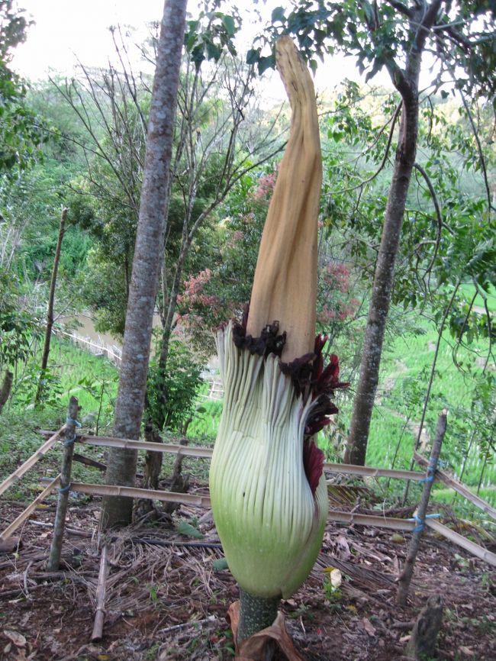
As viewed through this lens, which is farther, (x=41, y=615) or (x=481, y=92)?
(x=481, y=92)

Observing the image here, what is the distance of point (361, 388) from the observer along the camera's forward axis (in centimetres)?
353

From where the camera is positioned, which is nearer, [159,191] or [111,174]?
[159,191]

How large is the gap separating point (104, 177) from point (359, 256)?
16.2 feet

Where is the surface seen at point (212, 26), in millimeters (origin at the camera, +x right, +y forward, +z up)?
(-179, 2758, 1532)

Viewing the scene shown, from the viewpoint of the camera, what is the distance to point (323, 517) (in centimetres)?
139

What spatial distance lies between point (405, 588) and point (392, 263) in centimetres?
198

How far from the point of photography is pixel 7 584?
80.4 inches

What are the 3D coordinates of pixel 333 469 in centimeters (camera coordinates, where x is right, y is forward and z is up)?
(34, 218, -55)

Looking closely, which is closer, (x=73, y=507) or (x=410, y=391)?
(x=73, y=507)

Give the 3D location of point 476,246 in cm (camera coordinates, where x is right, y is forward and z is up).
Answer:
(136, 327, 50)

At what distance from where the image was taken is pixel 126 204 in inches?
263

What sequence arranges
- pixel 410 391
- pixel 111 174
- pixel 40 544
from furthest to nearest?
pixel 111 174 → pixel 410 391 → pixel 40 544

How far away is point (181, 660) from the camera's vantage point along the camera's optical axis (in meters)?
1.68

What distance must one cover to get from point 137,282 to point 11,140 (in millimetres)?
2084

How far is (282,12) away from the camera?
90.5 inches

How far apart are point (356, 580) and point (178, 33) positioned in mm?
2614

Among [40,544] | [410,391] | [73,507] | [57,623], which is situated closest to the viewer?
[57,623]

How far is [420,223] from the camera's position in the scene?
4.80 m

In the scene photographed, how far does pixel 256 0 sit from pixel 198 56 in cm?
100

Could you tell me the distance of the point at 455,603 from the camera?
2268 mm

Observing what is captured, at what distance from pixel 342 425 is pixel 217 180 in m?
4.10

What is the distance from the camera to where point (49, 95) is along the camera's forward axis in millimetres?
21531
